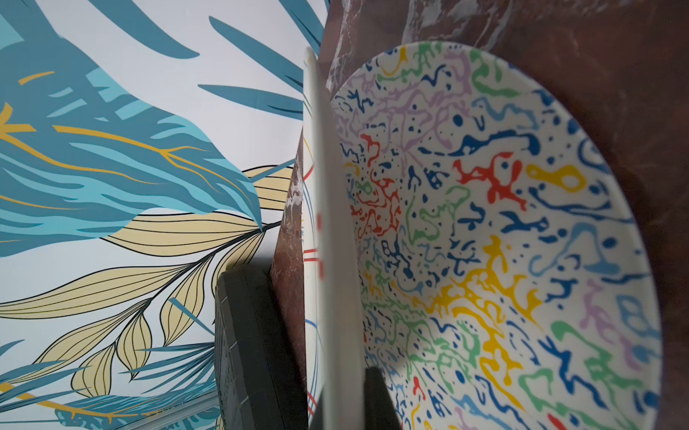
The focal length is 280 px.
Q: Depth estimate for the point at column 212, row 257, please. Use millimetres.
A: 433 millimetres
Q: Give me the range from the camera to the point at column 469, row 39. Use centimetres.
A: 12.9 centimetres
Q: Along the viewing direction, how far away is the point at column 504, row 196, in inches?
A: 4.5 inches
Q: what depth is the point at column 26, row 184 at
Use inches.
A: 10.6 inches
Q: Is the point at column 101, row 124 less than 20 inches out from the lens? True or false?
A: true
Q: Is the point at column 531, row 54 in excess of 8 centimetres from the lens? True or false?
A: true
